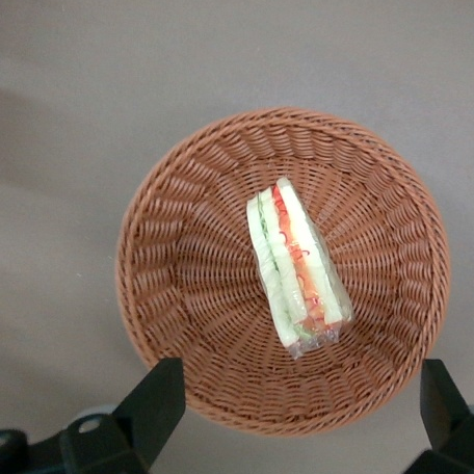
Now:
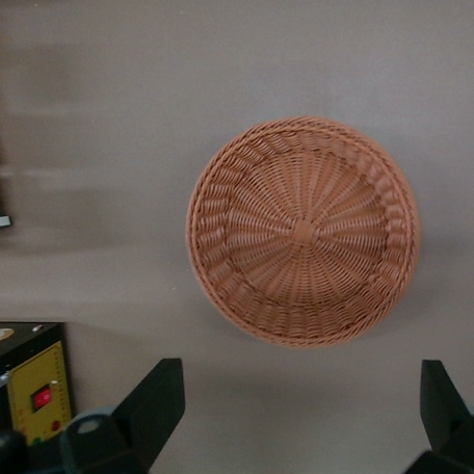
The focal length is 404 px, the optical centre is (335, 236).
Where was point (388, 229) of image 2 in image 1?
[395, 307]
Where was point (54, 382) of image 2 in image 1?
out of view
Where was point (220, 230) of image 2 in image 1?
[177, 224]
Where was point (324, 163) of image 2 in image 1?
[349, 194]
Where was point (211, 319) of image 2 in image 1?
[113, 335]
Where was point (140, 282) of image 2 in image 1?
[35, 248]
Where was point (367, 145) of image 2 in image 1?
[420, 193]
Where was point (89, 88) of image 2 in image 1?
out of view
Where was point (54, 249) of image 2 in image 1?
out of view
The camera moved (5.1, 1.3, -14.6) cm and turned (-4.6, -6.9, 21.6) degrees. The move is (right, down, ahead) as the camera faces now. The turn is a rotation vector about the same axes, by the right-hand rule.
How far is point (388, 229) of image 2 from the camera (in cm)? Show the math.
Match in image 1: (395, 307)
Lens distortion: small
Corrected for the turn = (395, 307) rotated by (4.6, 6.9, -21.6) degrees = (461, 240)
Shift in x = 461 - 388 = 73 px
Pixels from centre = 461 - 335 = 126 px
Depth = (focal length * move right - pixels from centre * move ahead) / shift = (404 * 5.1 - 126 * (-14.6)) / 73 = (2060.4 - (-1839.6)) / 73 = 3900 / 73 = 53.4 cm
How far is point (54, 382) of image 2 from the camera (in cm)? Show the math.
Match in image 1: out of view, so can't triangulate
Estimated depth ≈ 56.7 cm
